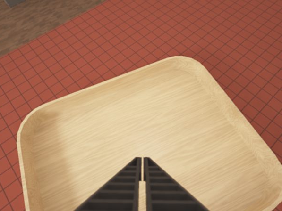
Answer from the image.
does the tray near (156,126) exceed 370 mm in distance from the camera no
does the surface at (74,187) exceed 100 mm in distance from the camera yes
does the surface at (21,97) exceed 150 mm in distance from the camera yes
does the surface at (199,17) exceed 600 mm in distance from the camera no
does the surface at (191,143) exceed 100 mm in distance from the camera yes
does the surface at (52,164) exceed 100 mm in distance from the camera yes
